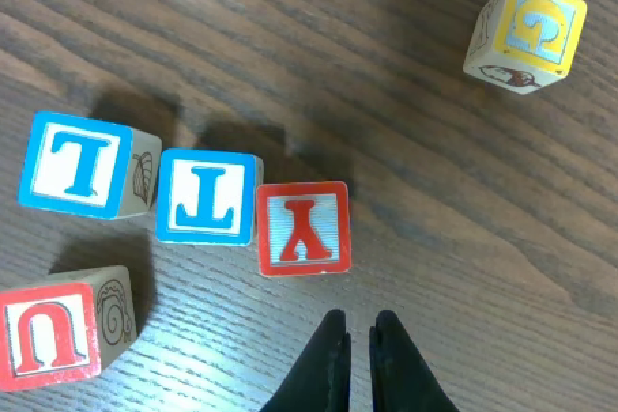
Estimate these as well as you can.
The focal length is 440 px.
A person facing toward the camera: which side of the red-framed block located at (44, 321) is the red-framed cube located at (304, 218) on for them, right or left? left
With the camera looking straight north, which compass direction, east or west, leads from the red-framed block located at (44, 321) toward the yellow block located at (542, 11)? east
If a robot told to pick up whichever of the yellow block located at (542, 11) or the red-framed cube located at (304, 218) is on the left grabbed the wrong one, which did it grab? the yellow block
